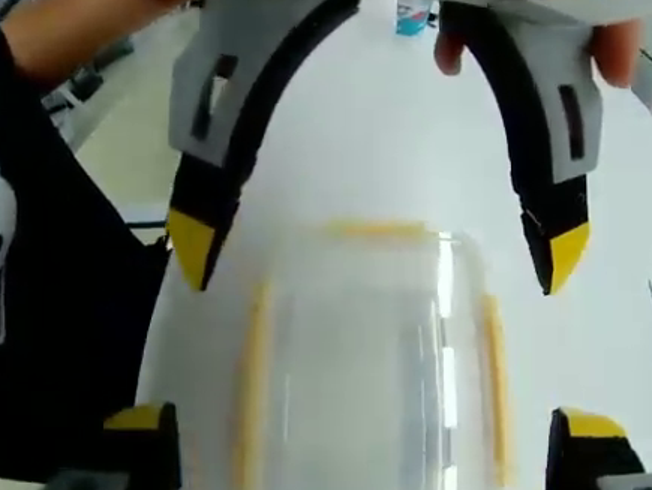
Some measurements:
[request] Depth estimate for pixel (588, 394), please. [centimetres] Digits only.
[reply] 18.9
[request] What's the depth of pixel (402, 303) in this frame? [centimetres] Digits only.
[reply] 25.3
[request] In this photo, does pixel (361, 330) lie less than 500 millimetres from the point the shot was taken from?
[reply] Yes
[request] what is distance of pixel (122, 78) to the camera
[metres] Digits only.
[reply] 2.190
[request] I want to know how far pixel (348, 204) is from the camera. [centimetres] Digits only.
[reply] 31.3
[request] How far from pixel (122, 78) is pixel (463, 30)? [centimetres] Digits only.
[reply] 326.4
